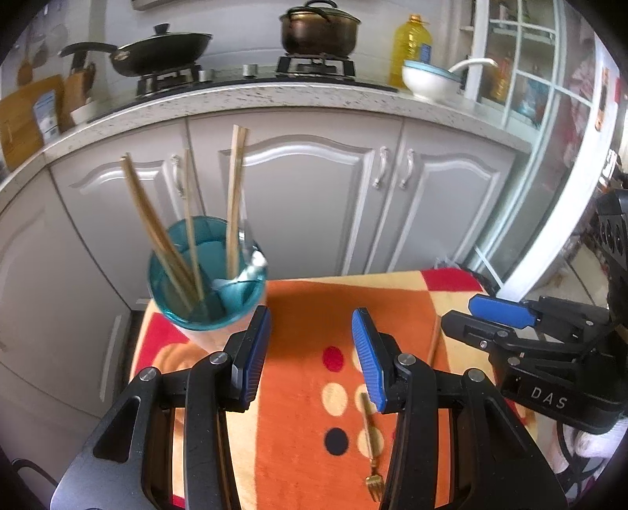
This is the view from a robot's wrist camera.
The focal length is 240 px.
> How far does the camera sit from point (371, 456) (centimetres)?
roughly 19.4 cm
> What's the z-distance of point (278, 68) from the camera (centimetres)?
roughly 54.4 cm
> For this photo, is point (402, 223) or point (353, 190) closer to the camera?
point (353, 190)
